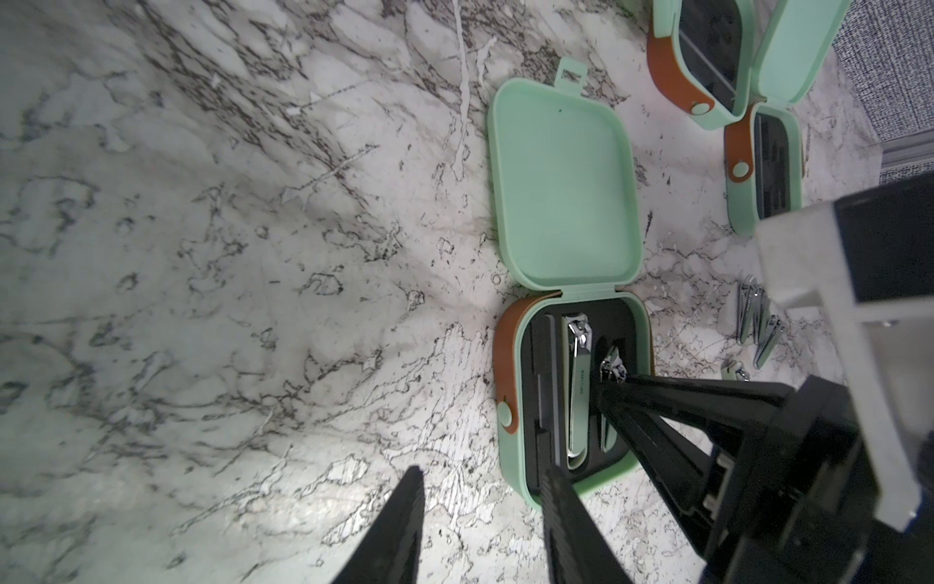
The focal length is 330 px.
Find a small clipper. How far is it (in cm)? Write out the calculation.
Position in the image: (575, 331)
Endpoints: (577, 315), (577, 467)
Span in the image = 467 - 315 = 152 px
Real span ≈ 8.2 cm
Distance from the camera = focal length × real span / span in the image = 330 × 8.2 / 152 = 17.8 cm
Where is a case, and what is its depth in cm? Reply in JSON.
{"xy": [559, 140], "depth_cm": 19.1}
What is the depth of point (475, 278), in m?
0.166
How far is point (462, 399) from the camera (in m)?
0.164
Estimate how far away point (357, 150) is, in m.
0.137
